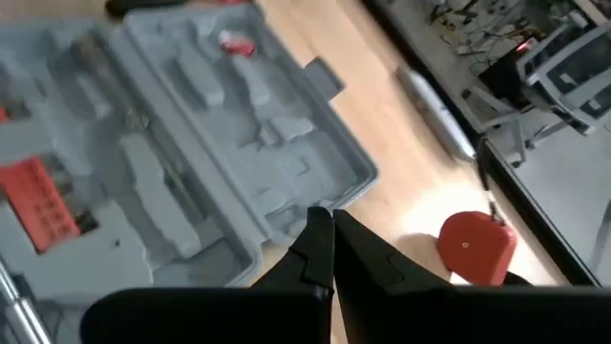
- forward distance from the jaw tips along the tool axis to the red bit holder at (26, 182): 4.7 cm
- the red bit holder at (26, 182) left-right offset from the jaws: left 15.2 cm
